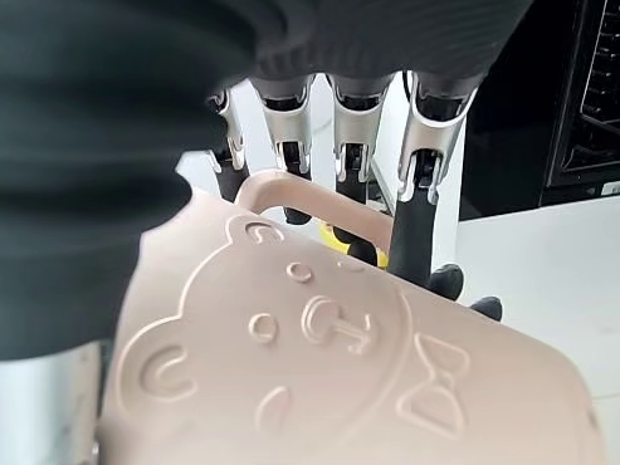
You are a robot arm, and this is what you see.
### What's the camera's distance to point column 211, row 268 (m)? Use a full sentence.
Measured from the camera, point column 211, row 268 is 0.099m away.

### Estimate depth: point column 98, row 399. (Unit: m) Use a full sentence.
Relative to the camera, point column 98, row 399 sits at a depth of 0.066m.

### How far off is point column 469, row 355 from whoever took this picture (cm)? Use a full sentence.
Point column 469, row 355 sits 10.1cm from the camera.

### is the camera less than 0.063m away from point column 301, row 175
no

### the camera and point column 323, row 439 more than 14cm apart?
no

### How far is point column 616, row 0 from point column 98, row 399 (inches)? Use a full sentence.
From point column 616, row 0 to point column 98, row 399 it is 20.4in.

